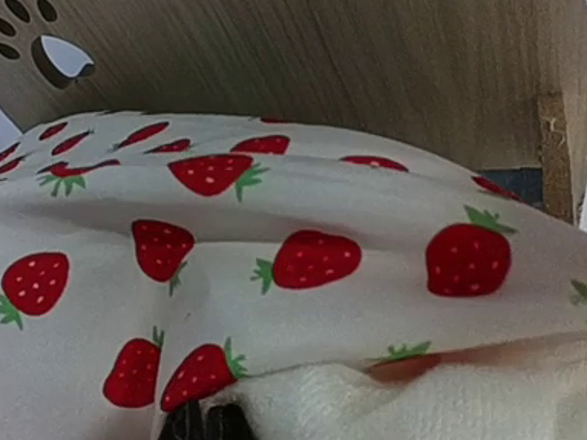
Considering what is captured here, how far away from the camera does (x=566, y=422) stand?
3.00 inches

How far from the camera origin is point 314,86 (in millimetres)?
249

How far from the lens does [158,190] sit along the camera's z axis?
0.13 meters

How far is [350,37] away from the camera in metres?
0.22

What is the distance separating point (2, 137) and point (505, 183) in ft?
1.59

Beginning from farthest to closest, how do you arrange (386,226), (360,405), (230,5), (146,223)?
(230,5) > (146,223) > (386,226) > (360,405)

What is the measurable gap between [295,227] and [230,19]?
5.79 inches

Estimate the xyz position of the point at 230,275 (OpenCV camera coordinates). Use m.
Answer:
(-0.013, 0.012, 0.109)

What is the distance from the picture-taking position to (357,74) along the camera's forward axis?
0.24 m

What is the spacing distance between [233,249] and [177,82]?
18.3cm

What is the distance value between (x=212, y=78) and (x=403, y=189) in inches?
7.07

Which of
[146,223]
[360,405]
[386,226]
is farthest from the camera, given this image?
[146,223]

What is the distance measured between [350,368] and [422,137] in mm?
191

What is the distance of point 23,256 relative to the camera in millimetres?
137

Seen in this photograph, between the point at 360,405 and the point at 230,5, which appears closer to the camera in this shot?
the point at 360,405

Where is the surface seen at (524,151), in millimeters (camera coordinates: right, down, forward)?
(118, -32, 248)

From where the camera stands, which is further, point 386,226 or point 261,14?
point 261,14

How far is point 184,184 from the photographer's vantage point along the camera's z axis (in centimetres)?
12.4

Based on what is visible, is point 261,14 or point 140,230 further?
point 261,14

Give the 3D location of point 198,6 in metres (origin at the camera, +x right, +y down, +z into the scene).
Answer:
(-0.042, -0.097, 0.222)

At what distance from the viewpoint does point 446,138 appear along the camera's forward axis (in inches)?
10.10

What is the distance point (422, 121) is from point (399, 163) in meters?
0.13

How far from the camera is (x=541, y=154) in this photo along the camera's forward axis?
203mm
